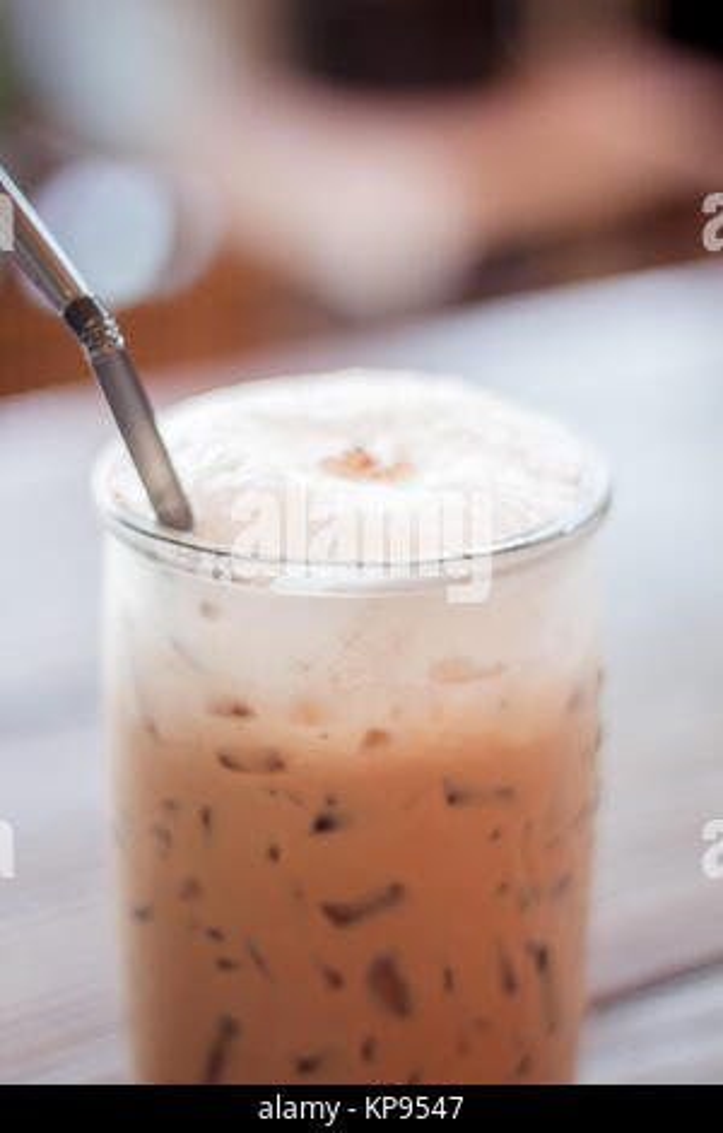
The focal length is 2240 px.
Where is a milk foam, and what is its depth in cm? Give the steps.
Location: (365, 451)
Edges: (119, 456), (582, 456)
Size in the image = 582 - 119 = 463 px
Real size ~ 7.5 cm
Depth = focal length * real size / size in the image = 2240 * 7.5 / 463 = 36.3 cm
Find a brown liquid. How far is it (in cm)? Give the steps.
Location: (355, 895)
Edges: (124, 900), (586, 890)
Size in the image = sqrt((586 - 124)**2 + (900 - 890)**2) = 462 px
Real size ~ 7.3 cm
Depth = focal length * real size / size in the image = 2240 * 7.3 / 462 = 35.4 cm
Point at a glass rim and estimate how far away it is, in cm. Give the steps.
Location: (492, 550)
Edges: (107, 526), (603, 517)
Size in the image = sqrt((603 - 107)**2 + (526 - 517)**2) = 496 px
Real size ~ 7.7 cm
Depth = focal length * real size / size in the image = 2240 * 7.7 / 496 = 34.8 cm
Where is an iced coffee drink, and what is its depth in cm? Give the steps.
Location: (353, 738)
Edges: (348, 1081), (357, 372)
Size in the image = sqrt((357 - 348)**2 + (1081 - 372)**2) = 709 px
Real size ~ 11.1 cm
Depth = focal length * real size / size in the image = 2240 * 11.1 / 709 = 35.1 cm
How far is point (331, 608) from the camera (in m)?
0.34
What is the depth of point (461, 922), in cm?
35.3
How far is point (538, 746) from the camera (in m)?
0.35
